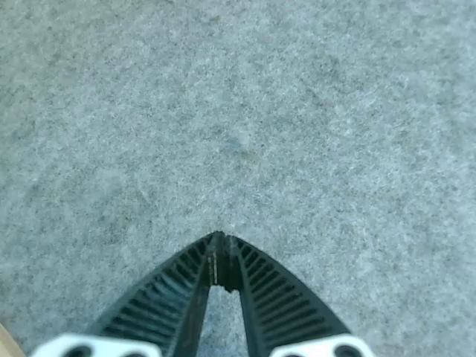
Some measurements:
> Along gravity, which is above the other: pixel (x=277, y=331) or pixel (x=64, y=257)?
pixel (x=277, y=331)
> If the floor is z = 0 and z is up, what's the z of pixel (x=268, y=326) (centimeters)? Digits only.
7
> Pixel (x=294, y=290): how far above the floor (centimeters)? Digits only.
6
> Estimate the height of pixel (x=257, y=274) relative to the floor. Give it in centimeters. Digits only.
5
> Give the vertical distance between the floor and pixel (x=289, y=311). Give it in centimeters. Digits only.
6
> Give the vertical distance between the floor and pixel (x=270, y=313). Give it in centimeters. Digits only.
6
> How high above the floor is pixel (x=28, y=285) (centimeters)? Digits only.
0
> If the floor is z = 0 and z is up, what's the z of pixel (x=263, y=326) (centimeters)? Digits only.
7
